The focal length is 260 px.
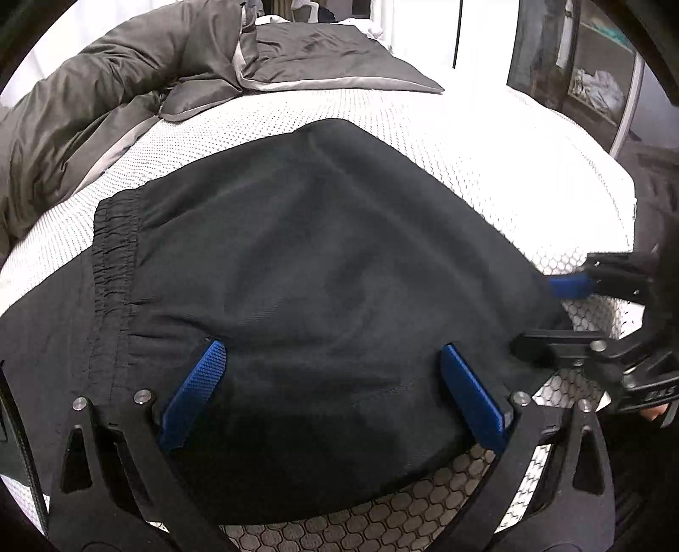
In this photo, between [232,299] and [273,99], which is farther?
[273,99]

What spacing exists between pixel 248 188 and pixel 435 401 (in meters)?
0.167

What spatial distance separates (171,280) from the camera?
132 millimetres

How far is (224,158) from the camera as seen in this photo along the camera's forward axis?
0.170 meters

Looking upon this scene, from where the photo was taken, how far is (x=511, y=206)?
0.738 ft

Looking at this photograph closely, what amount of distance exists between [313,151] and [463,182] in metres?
0.172

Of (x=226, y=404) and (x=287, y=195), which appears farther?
(x=287, y=195)

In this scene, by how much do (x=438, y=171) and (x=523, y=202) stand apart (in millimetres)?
109

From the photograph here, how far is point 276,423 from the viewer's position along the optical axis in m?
0.100

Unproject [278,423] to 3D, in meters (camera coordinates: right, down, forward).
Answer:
(-0.023, 0.066, 0.100)

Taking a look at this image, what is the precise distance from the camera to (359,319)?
126 mm

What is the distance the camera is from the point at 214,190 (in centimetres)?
16.3

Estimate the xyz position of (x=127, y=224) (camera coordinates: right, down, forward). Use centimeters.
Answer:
(-15.1, -3.6, 14.8)

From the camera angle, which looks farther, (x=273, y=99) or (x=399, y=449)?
(x=273, y=99)

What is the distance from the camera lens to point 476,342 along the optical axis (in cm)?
11.9

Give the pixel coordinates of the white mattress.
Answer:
(488, 140)

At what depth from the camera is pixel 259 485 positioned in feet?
0.275

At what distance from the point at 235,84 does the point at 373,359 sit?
2.068ft
